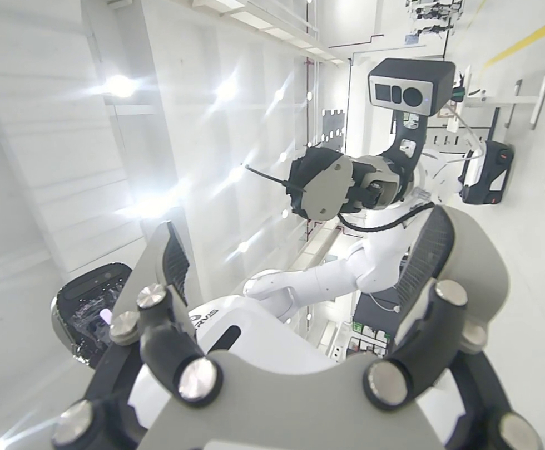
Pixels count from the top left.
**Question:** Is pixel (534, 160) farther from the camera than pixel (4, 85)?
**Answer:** No.

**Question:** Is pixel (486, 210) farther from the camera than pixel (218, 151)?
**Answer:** No.

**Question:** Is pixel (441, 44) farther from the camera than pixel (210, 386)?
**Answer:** Yes.

